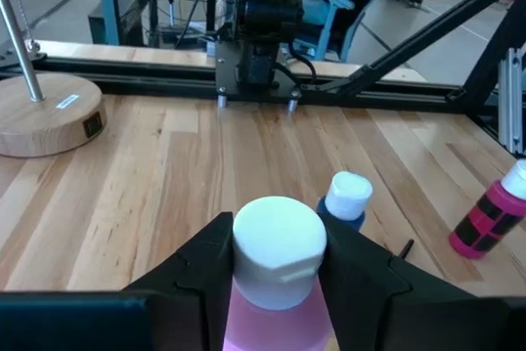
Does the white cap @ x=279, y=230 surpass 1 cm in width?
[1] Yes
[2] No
1
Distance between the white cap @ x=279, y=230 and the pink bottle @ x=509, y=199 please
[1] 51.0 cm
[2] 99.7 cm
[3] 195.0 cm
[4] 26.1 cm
4
